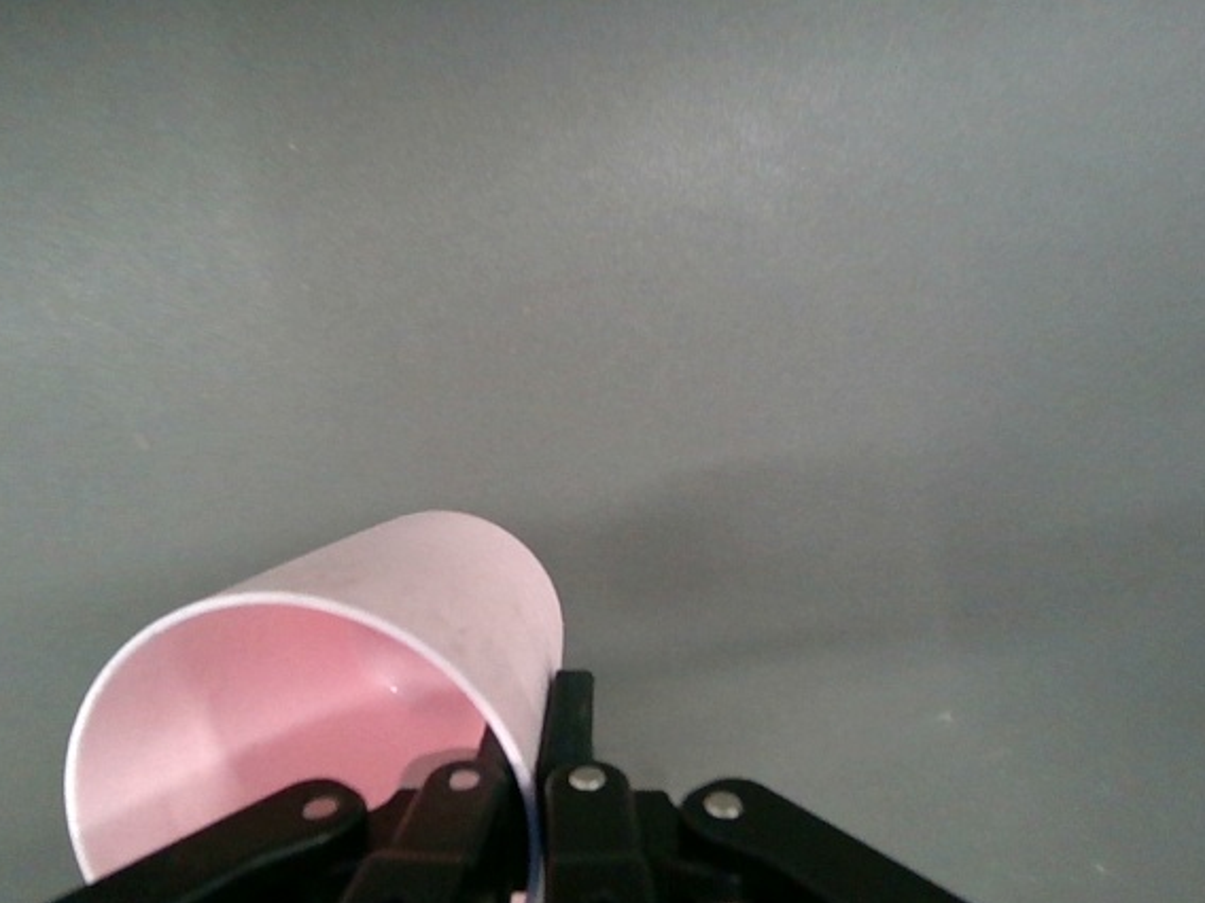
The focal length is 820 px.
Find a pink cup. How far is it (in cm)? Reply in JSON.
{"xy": [361, 662], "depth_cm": 20.2}
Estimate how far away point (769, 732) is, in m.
0.30
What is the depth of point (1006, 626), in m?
0.30
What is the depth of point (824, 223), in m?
0.28
